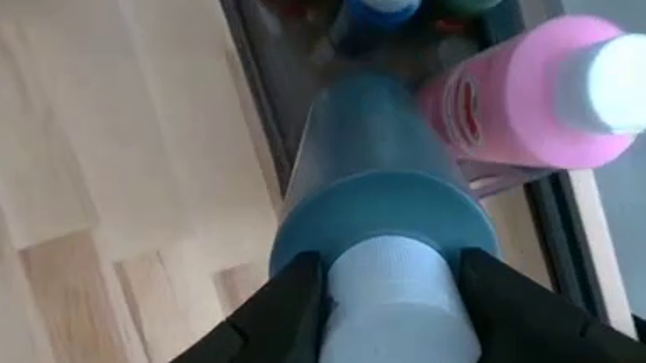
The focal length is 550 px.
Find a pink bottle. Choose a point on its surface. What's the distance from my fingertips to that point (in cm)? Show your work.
Where the fingertips would meet: pixel (398, 272), depth ≈ 10.9 cm
Pink bottle: pixel (549, 102), depth ≈ 16.8 cm
Forward = object depth − fingertip depth = 16.8 − 10.9 = 5.9 cm
Right of the fingertips ≈ 5.2 cm
Down from the fingertips ≈ -4.2 cm
Straight-line distance = √(forward² + right² + down²) = √(5.9² + 5.2² + (-4.2)²) = 8.9 cm
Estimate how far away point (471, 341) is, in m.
0.085
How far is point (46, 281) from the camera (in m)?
0.288
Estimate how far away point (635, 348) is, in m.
0.065
